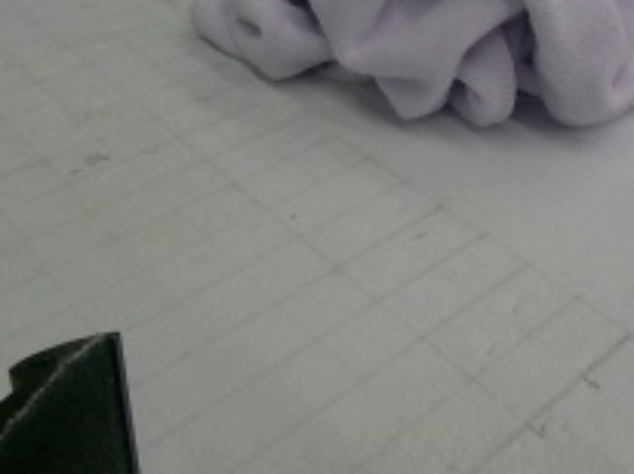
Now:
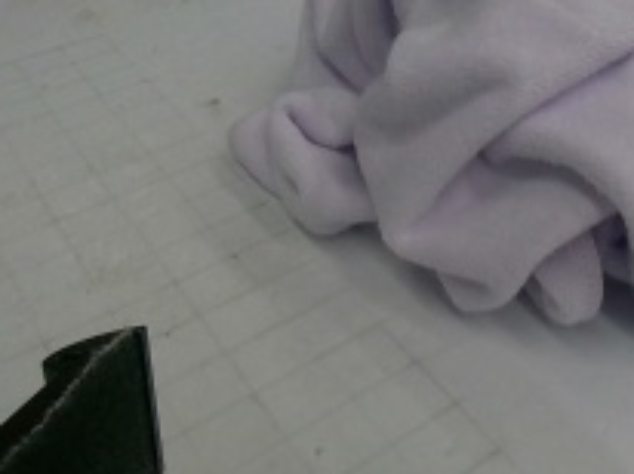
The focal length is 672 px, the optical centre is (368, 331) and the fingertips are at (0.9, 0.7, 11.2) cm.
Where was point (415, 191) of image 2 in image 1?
[360, 7]
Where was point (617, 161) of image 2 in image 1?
out of view
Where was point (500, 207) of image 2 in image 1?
[428, 18]
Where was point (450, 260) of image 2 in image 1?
[391, 63]
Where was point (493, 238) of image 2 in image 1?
[425, 37]
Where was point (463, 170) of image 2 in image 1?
out of view
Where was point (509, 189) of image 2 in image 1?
[434, 6]
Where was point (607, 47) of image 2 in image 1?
out of view
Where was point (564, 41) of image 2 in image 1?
out of view
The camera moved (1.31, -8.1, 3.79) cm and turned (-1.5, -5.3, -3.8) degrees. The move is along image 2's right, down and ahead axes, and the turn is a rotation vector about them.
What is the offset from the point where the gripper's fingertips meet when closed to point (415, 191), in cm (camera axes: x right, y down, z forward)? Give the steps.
Same point in image 1: (360, 7)
Lens distortion: small
Without the rotation = (360, 7) rotated by (1.5, 5.3, 3.8) degrees = (445, -14)
Shift in y = -14 - 191 = -205 px
Pixels from centre = -14 - 331 = -345 px
Depth = (focal length * move down - pixels from centre * move ahead) / shift = (672 * (-8.1) - (-345) * 3.79) / (-205) = (-5443.2 - (-1307.55)) / (-205) = -4135.65 / (-205) = 20.2 cm
Right of the camera = (x - centre x) * depth / focal length = (415 - 368) * 20.2 / 672 = 1.4 cm
Down from the camera = (y - centre y) * depth / focal length = (191 - 331) * 20.2 / 672 = -4.2 cm
From the fingertips = (right, down, depth) - fingertips = (1.4, -4.2, 20.2) - (0.9, 0.7, 11.2) = (0.5, -4.9, 9.0) cm
Between the fingers? no
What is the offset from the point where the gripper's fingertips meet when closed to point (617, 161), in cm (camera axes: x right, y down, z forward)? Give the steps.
Same point in image 1: out of view, so can't triangulate
Depth by eye: about 17.6 cm
Right of the camera = (x - centre x) * depth / focal length = (617 - 368) * 17.6 / 672 = 6.5 cm
Down from the camera = (y - centre y) * depth / focal length = (161 - 331) * 17.6 / 672 = -4.5 cm
From the fingertips = (right, down, depth) - fingertips = (6.5, -4.5, 17.6) - (0.9, 0.7, 11.2) = (5.6, -5.2, 6.4) cm
Between the fingers? no
